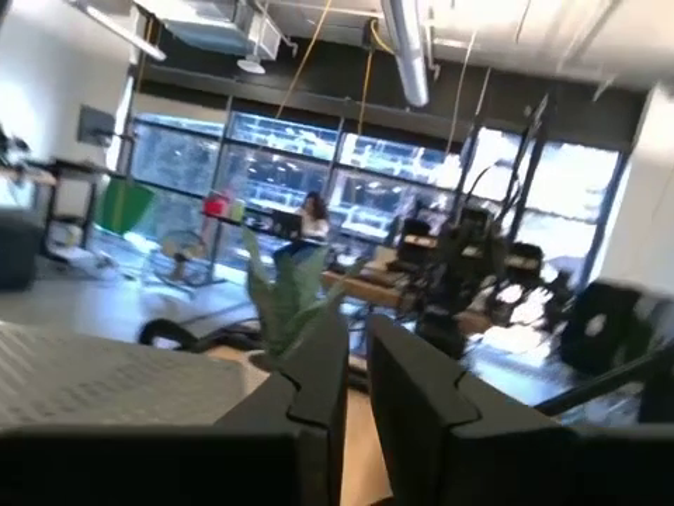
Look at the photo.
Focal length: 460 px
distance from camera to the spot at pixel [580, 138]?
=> 384.7 cm
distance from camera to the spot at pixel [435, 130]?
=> 425.4 cm
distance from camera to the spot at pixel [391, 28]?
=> 322.1 cm
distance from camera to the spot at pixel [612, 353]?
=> 221.7 cm
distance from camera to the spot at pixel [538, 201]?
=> 396.7 cm
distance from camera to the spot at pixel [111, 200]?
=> 503.1 cm
